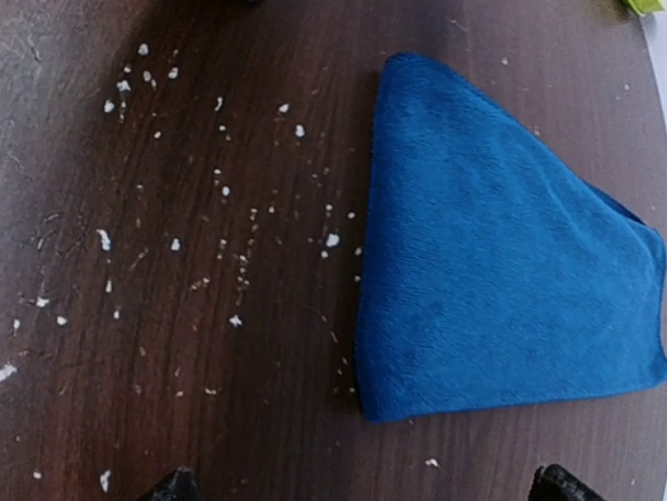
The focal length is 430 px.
What's the depth of the point at [248, 201] in this frame?

Roughly 13.5 cm

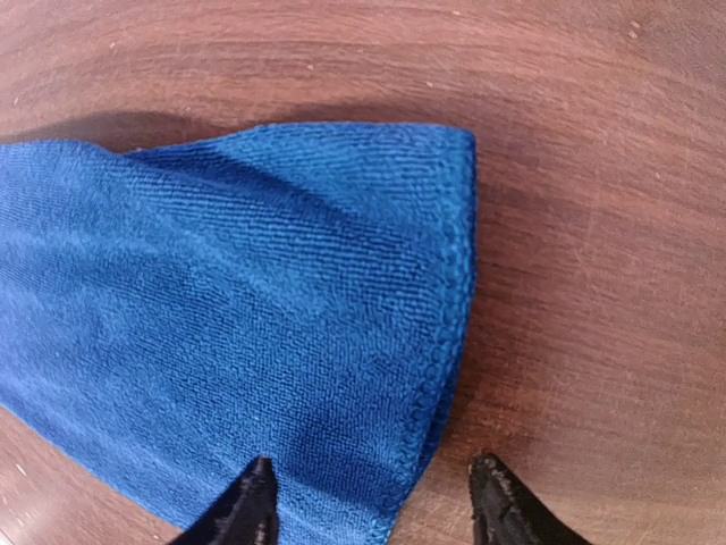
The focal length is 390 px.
What's the depth of the point at [689, 323] in this frame?

Roughly 7.7 cm

